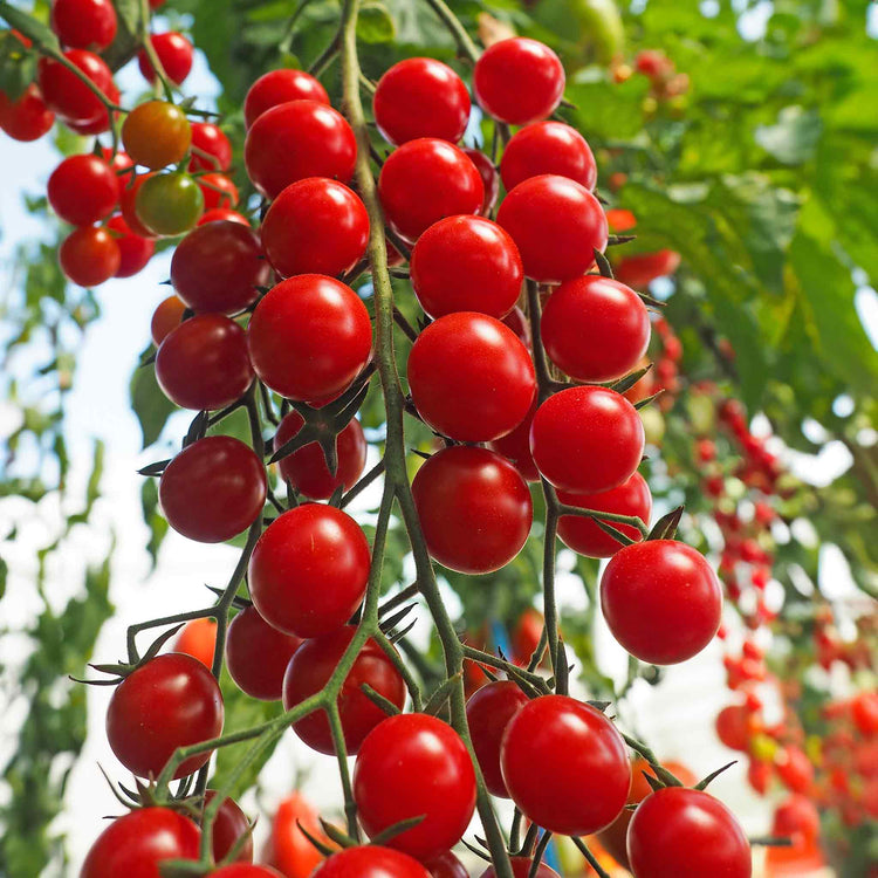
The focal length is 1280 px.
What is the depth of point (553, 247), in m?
0.368
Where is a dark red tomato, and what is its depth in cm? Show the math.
Location: (410, 787)
Endpoints: (397, 715), (436, 856)
Size in pixels = sqrt((436 - 397)**2 + (856 - 715)**2) = 146 px
True size ~ 3.3 cm
Depth = focal length * true size / size in pixels = 1280 * 3.3 / 146 = 28.9 cm
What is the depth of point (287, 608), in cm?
31.6
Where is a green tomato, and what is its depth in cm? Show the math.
Location: (170, 204)
Endpoints: (135, 210), (203, 197)
Size in pixels = sqrt((203 - 135)**2 + (210 - 197)**2) = 69 px
True size ~ 2.4 cm
Depth = focal length * true size / size in pixels = 1280 * 2.4 / 69 = 44.5 cm
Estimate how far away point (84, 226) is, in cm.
52.6
